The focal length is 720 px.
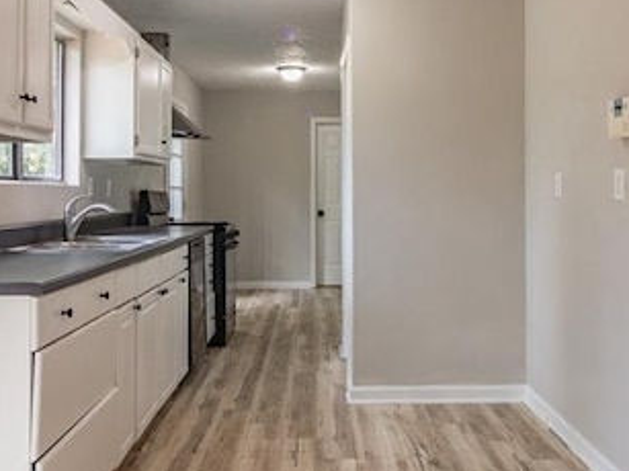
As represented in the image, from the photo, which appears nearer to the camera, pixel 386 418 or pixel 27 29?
pixel 27 29

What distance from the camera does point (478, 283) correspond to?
394cm

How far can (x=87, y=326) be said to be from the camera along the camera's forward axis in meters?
2.27

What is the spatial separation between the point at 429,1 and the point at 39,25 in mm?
2114

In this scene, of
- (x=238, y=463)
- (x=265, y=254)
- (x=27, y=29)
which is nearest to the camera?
(x=27, y=29)

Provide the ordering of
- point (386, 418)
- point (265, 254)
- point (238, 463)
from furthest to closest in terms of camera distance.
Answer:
point (265, 254)
point (386, 418)
point (238, 463)

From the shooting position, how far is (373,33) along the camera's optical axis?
388 cm

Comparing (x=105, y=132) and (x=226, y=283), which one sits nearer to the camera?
(x=105, y=132)

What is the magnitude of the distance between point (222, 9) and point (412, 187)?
190 cm

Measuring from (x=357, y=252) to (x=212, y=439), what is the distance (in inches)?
49.7

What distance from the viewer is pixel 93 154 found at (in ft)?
13.4

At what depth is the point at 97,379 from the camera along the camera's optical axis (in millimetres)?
2378

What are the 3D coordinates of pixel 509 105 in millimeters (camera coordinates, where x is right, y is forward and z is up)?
(1029, 3906, 693)

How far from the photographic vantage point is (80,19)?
335 centimetres

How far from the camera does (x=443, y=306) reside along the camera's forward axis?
12.9 feet

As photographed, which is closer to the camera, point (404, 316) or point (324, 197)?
point (404, 316)

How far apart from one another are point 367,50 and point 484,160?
860 mm

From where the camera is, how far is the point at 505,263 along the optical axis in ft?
12.9

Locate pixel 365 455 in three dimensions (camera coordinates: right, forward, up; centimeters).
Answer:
(21, 311, -94)

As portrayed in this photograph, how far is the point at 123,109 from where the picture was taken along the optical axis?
13.3 ft

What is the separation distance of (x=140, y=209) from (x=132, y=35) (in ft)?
5.14

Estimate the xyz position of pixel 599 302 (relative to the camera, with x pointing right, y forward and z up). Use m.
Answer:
(1.12, 2.94, -0.26)

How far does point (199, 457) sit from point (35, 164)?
1730 millimetres
